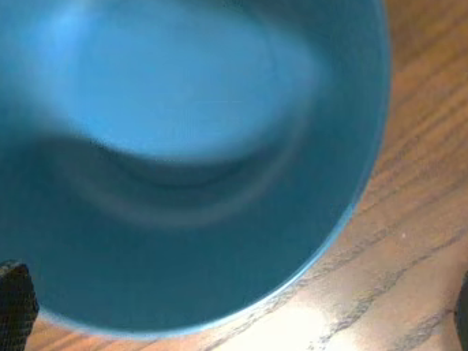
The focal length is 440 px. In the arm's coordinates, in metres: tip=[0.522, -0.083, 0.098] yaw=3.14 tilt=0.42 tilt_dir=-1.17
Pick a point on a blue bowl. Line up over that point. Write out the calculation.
Blue bowl: pixel (163, 90)
Going straight down, the gripper lands at: (273, 226)
Offset right in the picture: about -0.054 m
Offset up in the picture: about 0.053 m
Picture right, in the arm's axes = (cos(yaw), sin(yaw)) = (cos(3.14), sin(3.14)) = (-1.000, 0.002)
Picture up, in the arm's axes = (-sin(yaw), cos(yaw)) = (-0.002, -1.000)
Move = offset right * picture right + offset up * picture up = -0.054 * (-1.000, 0.002) + 0.053 * (-0.002, -1.000) = (0.054, -0.053) m
Goal = tip + move = (0.522, -0.083) + (0.054, -0.053) = (0.576, -0.136) m
Length of the move = sqrt(0.054^2 + (-0.053)^2) = 0.076 m
Already lined up (within 0.02 m)? 0.076 >= 0.02, so no
